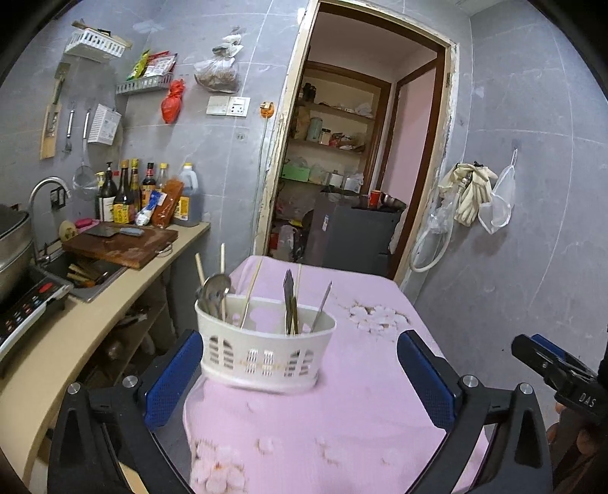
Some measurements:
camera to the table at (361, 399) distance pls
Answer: about 32.6 cm
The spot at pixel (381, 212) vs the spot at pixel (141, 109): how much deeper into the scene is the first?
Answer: about 65.0 cm
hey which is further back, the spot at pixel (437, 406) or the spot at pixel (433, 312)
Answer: the spot at pixel (433, 312)
